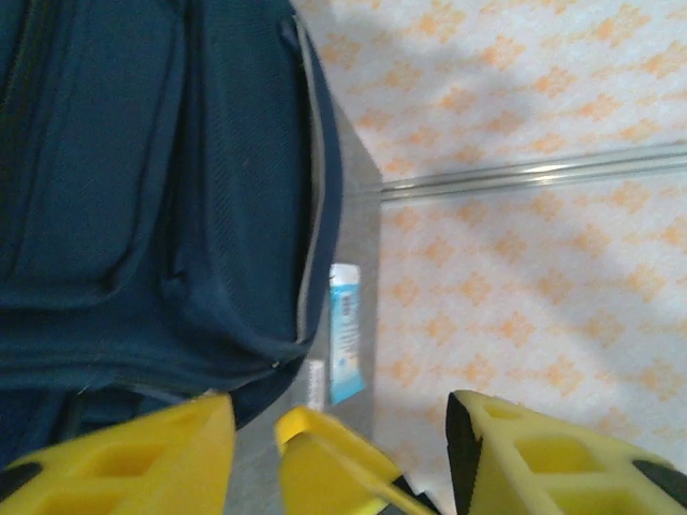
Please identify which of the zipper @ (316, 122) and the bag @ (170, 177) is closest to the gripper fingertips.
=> bag
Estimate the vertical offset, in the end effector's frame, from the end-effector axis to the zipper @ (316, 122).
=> 0.033 m up
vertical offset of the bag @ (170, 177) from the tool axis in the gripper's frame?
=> 0.031 m up
